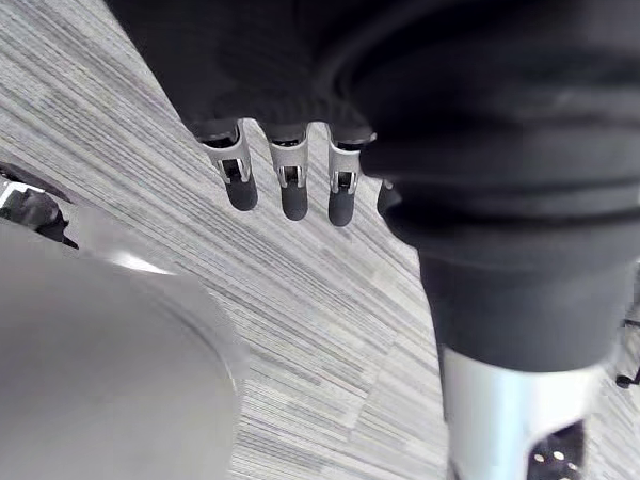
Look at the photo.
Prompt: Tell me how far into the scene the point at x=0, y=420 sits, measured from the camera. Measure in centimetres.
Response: 12.7 centimetres

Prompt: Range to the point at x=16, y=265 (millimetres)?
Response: 154 millimetres

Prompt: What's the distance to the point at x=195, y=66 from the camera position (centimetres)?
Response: 7.8 centimetres

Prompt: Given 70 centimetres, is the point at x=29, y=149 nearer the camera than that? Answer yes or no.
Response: Yes

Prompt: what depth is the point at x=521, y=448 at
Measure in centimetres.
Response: 5.5 centimetres

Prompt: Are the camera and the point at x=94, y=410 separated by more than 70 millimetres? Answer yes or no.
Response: Yes

